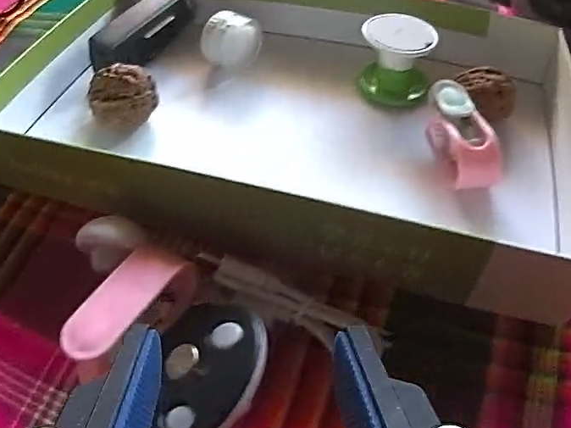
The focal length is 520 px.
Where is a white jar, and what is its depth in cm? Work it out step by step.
Location: (231, 39)
Edges: (201, 34), (258, 54)
Size in pixels = √((258 - 201)² + (54 - 34)²) = 60 px
True size ≈ 2.9 cm
Distance = focal length · true size / size in pixels = 520 · 2.9 / 60 = 25.1 cm
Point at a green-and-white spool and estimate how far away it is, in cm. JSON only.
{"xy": [399, 56], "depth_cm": 21.0}
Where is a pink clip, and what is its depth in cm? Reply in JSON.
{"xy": [467, 149], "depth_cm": 17.8}
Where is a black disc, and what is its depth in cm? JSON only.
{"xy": [213, 378], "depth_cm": 13.0}
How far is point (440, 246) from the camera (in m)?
0.14
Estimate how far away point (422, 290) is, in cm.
15.9
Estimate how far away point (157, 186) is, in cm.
16.8
